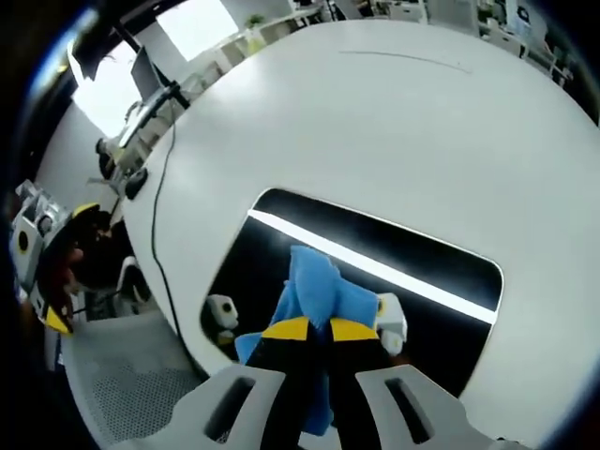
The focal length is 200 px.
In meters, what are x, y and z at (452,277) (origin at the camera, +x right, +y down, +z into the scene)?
(0.098, 0.033, 0.109)

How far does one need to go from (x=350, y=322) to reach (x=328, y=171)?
0.439 feet

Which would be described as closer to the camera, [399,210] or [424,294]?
[424,294]

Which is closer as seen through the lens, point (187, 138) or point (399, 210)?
point (399, 210)

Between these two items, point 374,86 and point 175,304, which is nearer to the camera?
point 175,304

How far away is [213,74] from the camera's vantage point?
3.145 metres

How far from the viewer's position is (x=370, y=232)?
0.464ft

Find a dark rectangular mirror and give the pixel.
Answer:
[394,252]

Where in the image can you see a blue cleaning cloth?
[314,291]

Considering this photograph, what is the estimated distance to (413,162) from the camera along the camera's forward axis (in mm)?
155

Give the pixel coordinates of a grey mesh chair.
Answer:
(131, 384)

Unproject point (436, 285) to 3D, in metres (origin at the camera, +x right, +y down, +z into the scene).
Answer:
(0.086, 0.038, 0.112)

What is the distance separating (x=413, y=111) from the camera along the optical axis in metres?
0.179

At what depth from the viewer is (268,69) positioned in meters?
0.367

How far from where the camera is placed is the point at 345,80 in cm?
24.2

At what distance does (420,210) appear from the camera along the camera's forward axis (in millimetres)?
139

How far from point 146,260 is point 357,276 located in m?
0.309

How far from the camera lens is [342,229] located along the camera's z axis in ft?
0.489

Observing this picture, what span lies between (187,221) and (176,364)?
0.182m

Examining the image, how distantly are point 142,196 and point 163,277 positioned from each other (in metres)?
0.269
